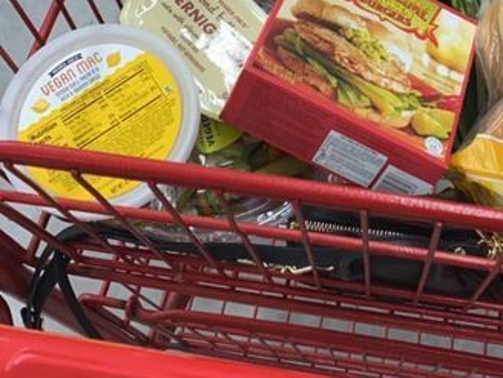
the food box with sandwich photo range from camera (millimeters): 909
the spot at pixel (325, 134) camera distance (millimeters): 893
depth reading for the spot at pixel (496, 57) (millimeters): 964
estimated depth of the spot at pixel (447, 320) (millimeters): 1017
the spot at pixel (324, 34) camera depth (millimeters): 917
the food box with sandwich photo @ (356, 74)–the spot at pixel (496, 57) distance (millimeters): 108
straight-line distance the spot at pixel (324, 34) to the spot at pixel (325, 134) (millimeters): 65
